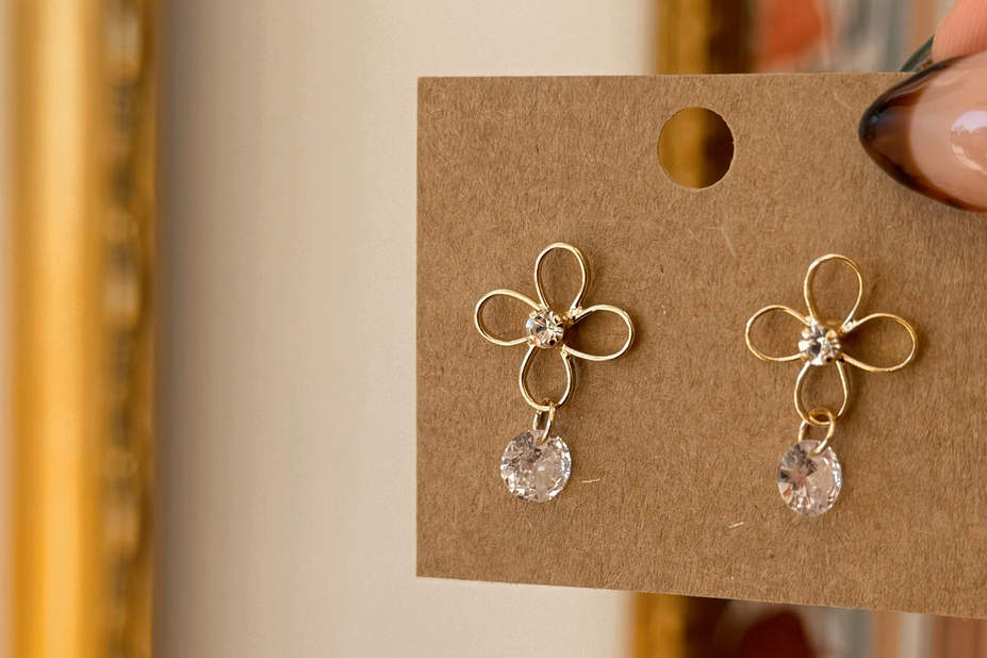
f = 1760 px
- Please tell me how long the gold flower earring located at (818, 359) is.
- 22 mm.
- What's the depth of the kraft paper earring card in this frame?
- 149 mm.
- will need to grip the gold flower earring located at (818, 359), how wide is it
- 12 mm.
